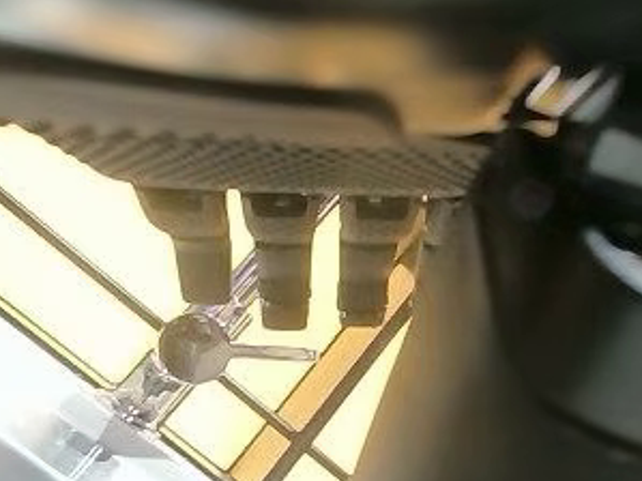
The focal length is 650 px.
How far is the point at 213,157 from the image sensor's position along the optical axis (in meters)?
0.074

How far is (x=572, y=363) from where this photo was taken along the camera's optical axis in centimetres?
5.2

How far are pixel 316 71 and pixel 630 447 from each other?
0.040 m

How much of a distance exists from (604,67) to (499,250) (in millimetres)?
16

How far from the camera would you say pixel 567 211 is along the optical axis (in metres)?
0.055

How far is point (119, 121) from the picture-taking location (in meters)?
0.068

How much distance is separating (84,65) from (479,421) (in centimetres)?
4.5

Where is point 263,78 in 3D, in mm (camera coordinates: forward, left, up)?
(57, 5, 13)

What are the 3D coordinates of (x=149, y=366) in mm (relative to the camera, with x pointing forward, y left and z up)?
(385, 102, -75)

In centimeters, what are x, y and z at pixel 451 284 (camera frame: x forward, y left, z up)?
(6.0, -1.2, -0.4)

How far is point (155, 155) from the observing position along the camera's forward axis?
75mm

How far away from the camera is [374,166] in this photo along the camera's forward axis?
2.94 inches

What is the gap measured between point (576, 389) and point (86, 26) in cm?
4.8

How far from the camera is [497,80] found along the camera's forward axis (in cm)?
5.6

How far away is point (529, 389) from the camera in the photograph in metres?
0.054

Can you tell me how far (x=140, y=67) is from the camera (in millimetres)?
58
